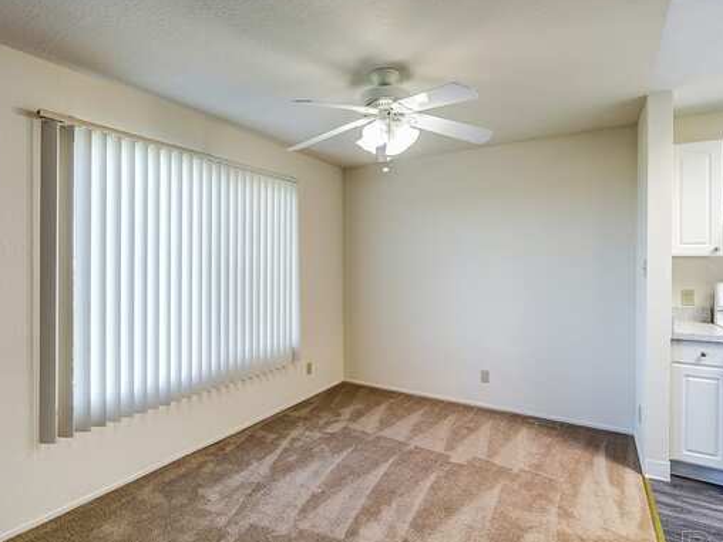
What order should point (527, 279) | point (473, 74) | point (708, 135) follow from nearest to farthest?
point (473, 74) < point (708, 135) < point (527, 279)

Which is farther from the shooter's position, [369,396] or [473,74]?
[369,396]

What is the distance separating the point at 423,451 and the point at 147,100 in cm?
306

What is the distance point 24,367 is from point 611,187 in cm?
418

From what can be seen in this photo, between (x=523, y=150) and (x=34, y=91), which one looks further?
(x=523, y=150)

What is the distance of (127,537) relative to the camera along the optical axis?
1979mm

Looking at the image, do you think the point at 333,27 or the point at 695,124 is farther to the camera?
the point at 695,124

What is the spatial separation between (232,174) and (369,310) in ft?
7.03

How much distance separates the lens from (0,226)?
1.98 meters

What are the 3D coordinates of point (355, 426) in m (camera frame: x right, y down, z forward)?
(-0.06, 1.31, 3.42)

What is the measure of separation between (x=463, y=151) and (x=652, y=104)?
1596mm

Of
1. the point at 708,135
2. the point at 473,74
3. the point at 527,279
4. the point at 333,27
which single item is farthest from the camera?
the point at 527,279

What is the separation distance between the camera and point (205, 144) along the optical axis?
118 inches

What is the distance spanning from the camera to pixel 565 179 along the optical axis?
357 centimetres

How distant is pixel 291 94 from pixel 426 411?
2.89 meters

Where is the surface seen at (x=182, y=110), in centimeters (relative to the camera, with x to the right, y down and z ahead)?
(-125, -113, 284)

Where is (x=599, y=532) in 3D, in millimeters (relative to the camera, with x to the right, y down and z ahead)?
(1205, 1326, 2072)

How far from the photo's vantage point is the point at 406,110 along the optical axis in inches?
85.9

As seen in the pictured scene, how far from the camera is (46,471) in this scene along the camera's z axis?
6.92 feet

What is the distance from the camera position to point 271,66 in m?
2.26

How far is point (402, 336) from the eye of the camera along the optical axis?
4376 millimetres

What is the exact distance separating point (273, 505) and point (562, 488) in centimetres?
173

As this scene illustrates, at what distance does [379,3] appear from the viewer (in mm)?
1711
